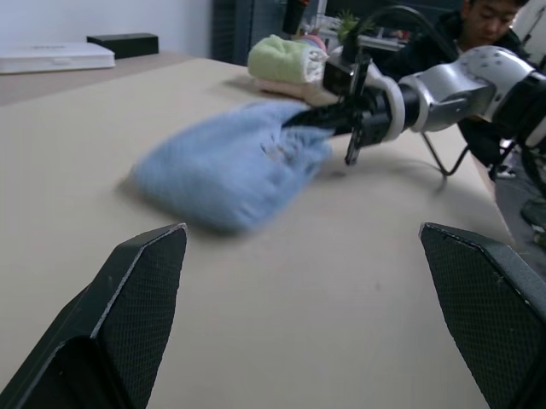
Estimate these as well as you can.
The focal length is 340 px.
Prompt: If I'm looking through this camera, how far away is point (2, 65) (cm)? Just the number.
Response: 51.1

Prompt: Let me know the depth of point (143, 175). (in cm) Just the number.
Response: 27.4

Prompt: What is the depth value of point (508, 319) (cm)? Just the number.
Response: 6.5

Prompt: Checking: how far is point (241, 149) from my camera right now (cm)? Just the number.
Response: 28.5

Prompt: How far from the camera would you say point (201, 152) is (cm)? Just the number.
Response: 27.9

